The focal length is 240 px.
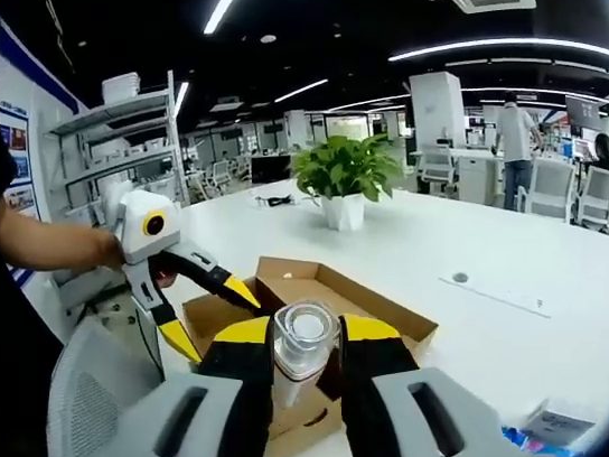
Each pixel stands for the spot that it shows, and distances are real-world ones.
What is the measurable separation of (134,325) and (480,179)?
397.7cm

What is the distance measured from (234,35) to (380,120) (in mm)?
4311

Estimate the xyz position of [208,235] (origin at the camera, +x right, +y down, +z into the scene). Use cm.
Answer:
(-40.8, 3.5, 95.3)

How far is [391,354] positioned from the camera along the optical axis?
0.235 feet

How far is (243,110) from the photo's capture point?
5.829 m

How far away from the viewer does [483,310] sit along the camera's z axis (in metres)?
0.337

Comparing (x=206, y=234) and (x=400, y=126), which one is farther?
(x=400, y=126)

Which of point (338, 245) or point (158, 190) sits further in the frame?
point (158, 190)

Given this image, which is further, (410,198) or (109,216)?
(410,198)

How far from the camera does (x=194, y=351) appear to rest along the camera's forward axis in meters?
0.176

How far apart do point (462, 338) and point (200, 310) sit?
0.458 meters

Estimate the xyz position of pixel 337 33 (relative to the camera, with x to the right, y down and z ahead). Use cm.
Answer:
(48.5, -286.7, 257.5)

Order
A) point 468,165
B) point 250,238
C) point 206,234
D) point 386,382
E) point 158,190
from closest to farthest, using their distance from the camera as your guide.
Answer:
1. point 386,382
2. point 250,238
3. point 206,234
4. point 158,190
5. point 468,165

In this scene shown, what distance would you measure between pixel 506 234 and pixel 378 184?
0.480 metres

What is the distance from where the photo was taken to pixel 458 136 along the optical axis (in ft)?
14.371

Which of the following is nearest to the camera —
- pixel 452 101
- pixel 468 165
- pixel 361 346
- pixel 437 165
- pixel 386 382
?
pixel 386 382

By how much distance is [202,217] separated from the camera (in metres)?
1.246

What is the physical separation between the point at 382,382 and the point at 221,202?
1.616m

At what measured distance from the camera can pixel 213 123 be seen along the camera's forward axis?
18.754 feet

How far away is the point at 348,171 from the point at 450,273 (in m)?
0.425

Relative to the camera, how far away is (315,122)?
574.8 centimetres

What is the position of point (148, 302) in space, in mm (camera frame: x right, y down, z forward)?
(-156, 77, 191)

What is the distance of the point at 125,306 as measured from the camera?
1.645 metres
